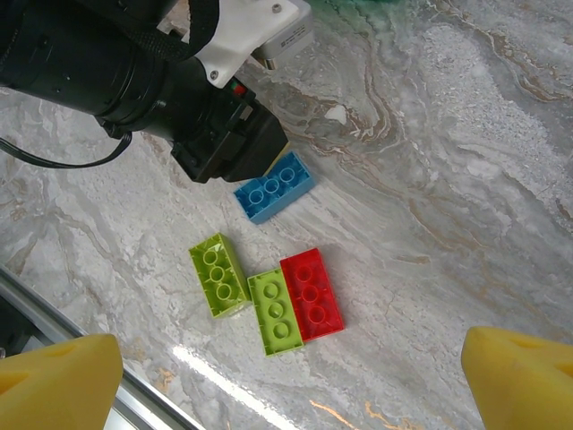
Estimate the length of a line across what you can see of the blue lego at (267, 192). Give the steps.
Physical span ≈ 6.5 cm
Edges: (244, 210), (306, 165)
Span in the image = sqrt((306 - 244)^2 + (210 - 165)^2) = 77 px
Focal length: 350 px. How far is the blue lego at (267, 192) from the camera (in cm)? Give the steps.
Distance from the camera = focal length * physical span / span in the image = 350 * 6.5 / 77 = 29.5 cm
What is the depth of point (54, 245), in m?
0.369
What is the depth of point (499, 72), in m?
0.298
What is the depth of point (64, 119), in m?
0.419
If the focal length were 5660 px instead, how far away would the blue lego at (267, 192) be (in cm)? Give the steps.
Distance from the camera = focal length * physical span / span in the image = 5660 * 6.5 / 77 = 477.8 cm
